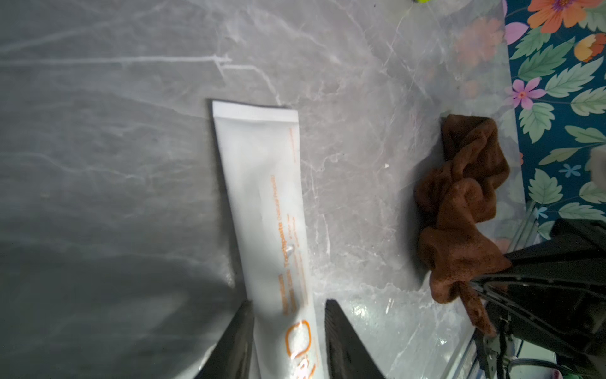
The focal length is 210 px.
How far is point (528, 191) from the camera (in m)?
0.501
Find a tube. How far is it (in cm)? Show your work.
Pixel: (262, 196)
Edges: (236, 242), (306, 235)
Span in the image = √((306 - 236)² + (242 - 235)²) = 70 px
Actual span ≈ 4.2 cm
Depth = focal length · actual span / span in the image = 210 · 4.2 / 70 = 12.6 cm
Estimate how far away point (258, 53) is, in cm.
12.1
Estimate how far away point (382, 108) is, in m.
0.184
